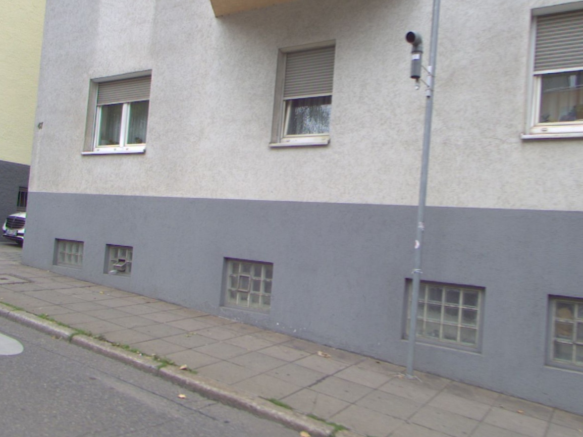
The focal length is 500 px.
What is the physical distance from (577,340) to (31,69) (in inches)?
589

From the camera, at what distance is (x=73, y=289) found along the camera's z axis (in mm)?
8307

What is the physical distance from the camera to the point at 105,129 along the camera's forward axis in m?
9.69

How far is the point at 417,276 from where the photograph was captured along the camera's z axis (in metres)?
5.46

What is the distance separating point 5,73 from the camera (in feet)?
45.6

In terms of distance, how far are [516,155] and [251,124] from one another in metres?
3.63

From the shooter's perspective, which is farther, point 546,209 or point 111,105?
point 111,105

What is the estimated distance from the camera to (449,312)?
5631mm

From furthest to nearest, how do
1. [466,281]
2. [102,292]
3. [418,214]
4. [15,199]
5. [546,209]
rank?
[15,199]
[102,292]
[418,214]
[466,281]
[546,209]

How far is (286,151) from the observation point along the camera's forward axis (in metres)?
6.91

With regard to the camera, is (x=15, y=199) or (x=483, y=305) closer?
(x=483, y=305)

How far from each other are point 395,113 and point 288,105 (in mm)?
1837

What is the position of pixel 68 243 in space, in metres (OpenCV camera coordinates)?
(-4.20, 0.46, 9.53)

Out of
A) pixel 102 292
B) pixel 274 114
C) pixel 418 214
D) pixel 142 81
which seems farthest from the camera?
pixel 142 81

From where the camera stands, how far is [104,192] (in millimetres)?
8927

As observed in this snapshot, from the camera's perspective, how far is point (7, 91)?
14.0 metres

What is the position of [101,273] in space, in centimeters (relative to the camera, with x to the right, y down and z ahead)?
(-331, 92, 880)

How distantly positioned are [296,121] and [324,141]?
84 centimetres

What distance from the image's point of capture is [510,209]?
5.25 meters

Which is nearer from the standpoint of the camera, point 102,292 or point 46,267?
point 102,292

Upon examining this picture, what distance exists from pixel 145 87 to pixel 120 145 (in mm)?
1095

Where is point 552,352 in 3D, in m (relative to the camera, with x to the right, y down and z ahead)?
(2.67, 1.32, 4.99)

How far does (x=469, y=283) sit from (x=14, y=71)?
1370 cm
